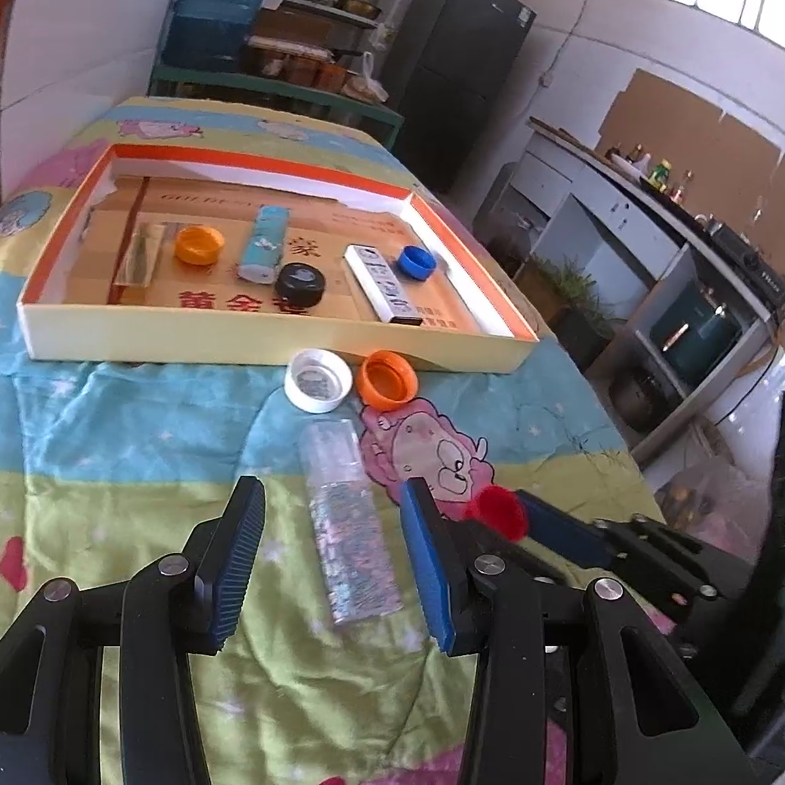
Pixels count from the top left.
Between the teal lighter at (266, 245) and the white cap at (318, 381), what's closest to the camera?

The white cap.

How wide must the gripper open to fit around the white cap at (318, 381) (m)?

0.031 m.

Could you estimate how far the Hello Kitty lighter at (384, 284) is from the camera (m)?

0.265 m.

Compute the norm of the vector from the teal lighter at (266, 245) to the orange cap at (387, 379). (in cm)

11.6 cm.

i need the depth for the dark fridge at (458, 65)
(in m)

1.680 m.

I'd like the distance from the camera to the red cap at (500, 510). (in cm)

16.1 cm.

